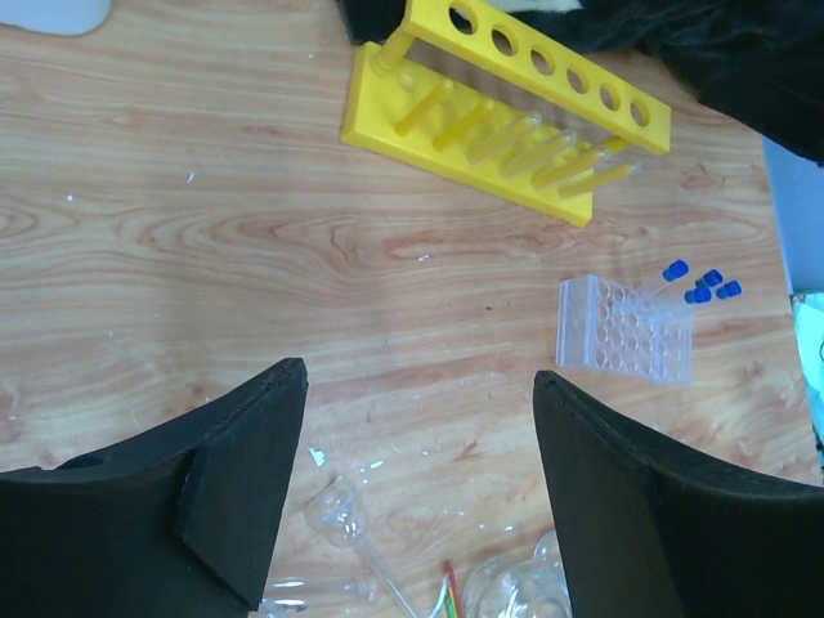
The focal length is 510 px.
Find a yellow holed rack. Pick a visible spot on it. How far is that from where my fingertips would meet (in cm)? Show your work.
Where the fingertips would meet: at (417, 376), depth ≈ 14.9 cm
Yellow holed rack: at (410, 115), depth ≈ 34.8 cm
Ahead = object depth − fingertip depth = 34.8 − 14.9 = 19.9 cm
Right of the fingertips ≈ -0.6 cm
Down from the fingertips ≈ -15.6 cm
Straight-line distance = √(ahead² + right² + down²) = √(19.9² + (-0.6)² + (-15.6)²) = 25.3 cm
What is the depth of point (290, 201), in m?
0.335
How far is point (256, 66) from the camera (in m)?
0.334
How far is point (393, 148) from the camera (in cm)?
36.2
